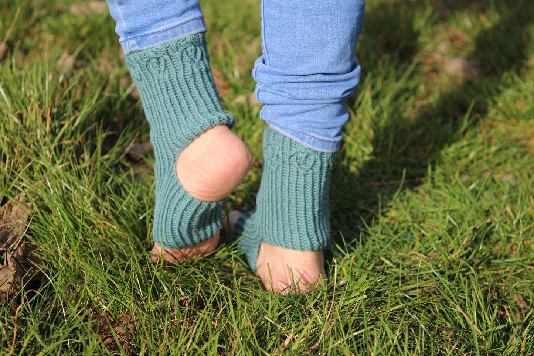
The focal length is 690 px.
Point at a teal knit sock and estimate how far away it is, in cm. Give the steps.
Position in the image: (175, 129)
Endpoints: (173, 40), (184, 246)
Span in pixels = √((184 − 173)² + (246 − 40)²) = 206 px
Physical span ≈ 22.0 cm
Depth = focal length × physical span / span in pixels = 690 × 22.0 / 206 = 73.7 cm
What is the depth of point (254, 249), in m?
0.820
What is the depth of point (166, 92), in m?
0.725
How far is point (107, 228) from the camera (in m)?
0.779
